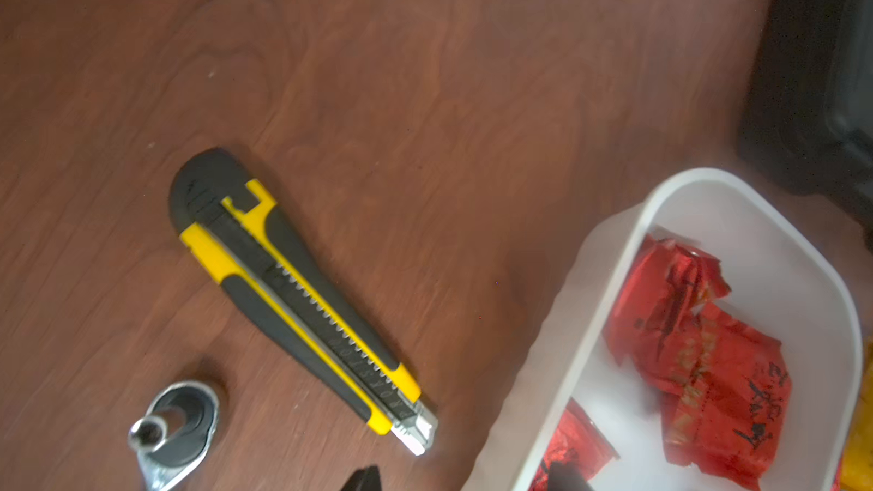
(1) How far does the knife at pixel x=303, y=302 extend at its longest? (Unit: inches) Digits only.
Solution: 6.6
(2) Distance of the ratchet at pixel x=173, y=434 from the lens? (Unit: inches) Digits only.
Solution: 5.8
